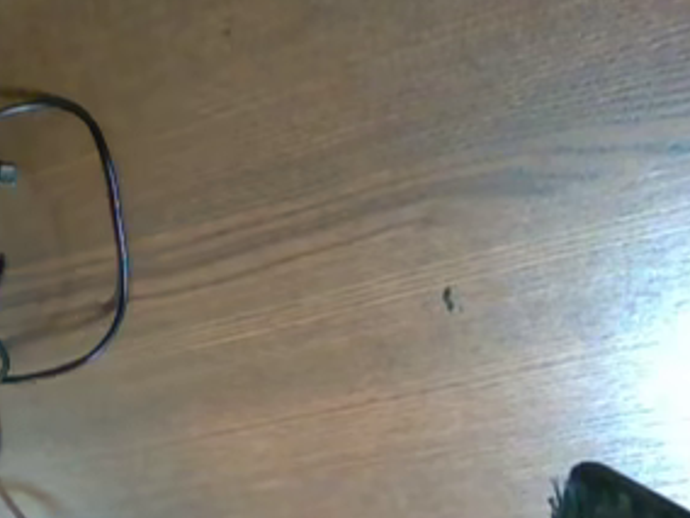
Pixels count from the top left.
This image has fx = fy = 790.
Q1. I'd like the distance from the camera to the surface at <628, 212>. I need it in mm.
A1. ~328 mm

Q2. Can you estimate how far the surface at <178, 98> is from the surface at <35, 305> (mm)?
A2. ~118 mm

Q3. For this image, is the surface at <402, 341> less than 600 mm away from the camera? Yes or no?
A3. yes

